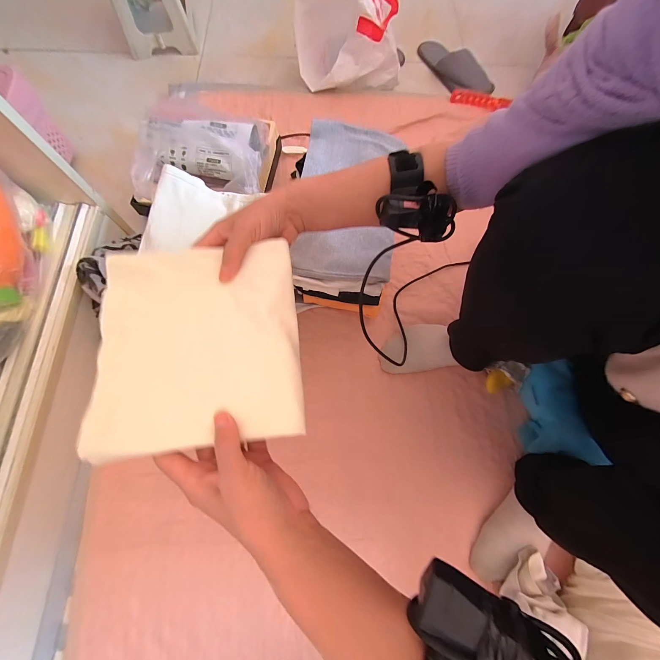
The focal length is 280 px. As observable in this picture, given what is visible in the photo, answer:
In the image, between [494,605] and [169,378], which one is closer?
[494,605]

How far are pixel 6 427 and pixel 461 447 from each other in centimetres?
71.0

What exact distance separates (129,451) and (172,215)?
38.8 centimetres

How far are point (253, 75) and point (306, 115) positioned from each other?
335 millimetres

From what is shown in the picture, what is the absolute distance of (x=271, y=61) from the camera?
862mm

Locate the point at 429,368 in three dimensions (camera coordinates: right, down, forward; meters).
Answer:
(0.190, 0.073, 0.539)

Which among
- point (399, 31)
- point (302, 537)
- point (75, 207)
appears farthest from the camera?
point (399, 31)

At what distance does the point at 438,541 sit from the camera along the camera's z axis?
46.3 centimetres

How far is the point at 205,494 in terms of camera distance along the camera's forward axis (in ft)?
0.72

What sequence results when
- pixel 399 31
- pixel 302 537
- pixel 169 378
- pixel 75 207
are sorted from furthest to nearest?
1. pixel 399 31
2. pixel 75 207
3. pixel 169 378
4. pixel 302 537

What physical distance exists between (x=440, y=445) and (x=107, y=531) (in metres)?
0.57

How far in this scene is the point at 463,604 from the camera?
0.16m

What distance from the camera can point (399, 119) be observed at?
752 millimetres

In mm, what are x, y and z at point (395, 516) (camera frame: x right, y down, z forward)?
(109, 310, 469)

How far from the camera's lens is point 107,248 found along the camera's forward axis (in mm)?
495

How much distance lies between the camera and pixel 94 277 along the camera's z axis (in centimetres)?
45.1

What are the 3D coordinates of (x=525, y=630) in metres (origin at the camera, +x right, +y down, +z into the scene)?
(0.113, 0.173, 0.163)

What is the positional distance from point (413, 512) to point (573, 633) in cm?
23.0

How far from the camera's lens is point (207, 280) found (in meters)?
0.29

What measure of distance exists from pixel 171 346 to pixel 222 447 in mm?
115

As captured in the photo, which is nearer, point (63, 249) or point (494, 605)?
point (494, 605)

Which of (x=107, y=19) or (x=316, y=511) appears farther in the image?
(x=107, y=19)

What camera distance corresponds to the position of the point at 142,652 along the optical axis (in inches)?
16.07
